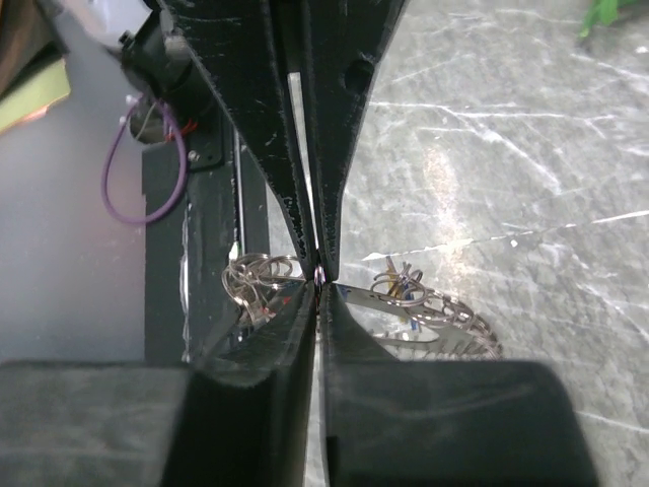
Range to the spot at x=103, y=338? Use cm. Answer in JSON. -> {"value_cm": 45.9}
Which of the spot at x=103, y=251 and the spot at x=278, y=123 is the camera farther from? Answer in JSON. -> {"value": "spot at x=103, y=251"}
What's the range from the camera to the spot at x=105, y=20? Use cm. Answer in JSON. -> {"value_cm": 36.6}
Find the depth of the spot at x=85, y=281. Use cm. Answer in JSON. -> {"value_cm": 48.7}
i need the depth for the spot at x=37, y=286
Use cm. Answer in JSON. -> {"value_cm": 50.1}
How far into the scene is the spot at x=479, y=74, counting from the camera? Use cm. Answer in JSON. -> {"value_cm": 45.6}
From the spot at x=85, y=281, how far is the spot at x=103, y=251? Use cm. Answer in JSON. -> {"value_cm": 4.2}
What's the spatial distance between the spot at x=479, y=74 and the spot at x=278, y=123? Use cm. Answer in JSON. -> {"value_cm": 43.0}
